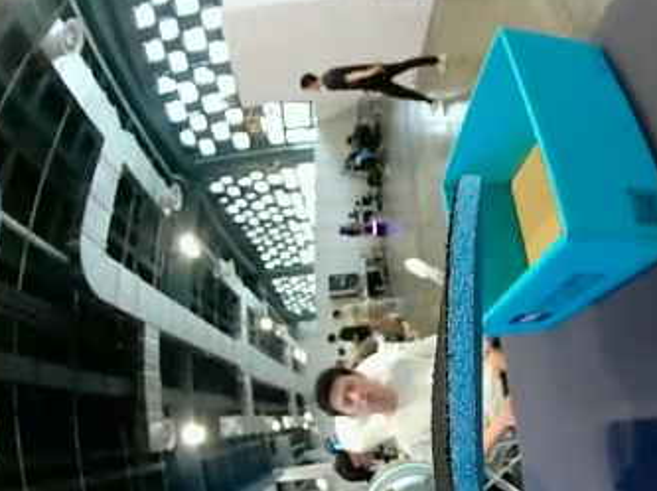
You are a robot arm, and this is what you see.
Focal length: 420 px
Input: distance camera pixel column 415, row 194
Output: 225.6 inches
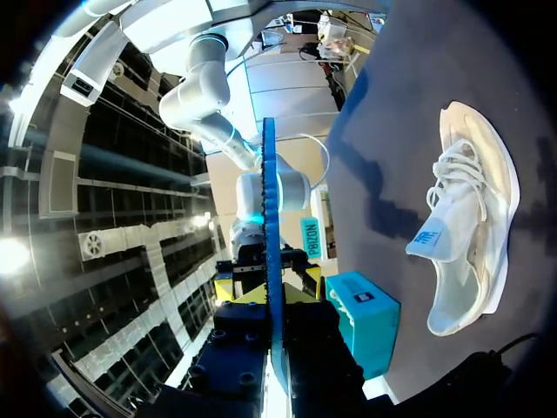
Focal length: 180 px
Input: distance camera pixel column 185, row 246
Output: 212.9 inches
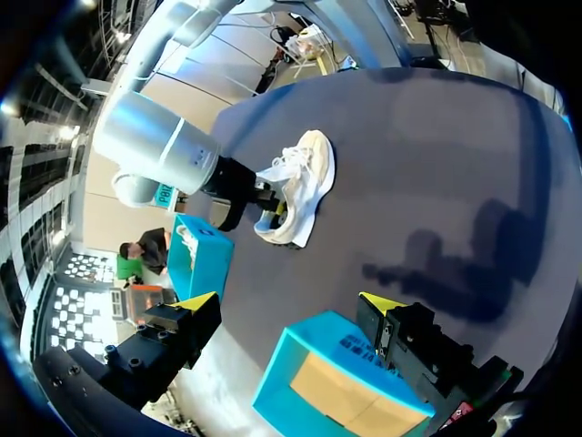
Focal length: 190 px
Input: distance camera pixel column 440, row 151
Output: 10.5 inches
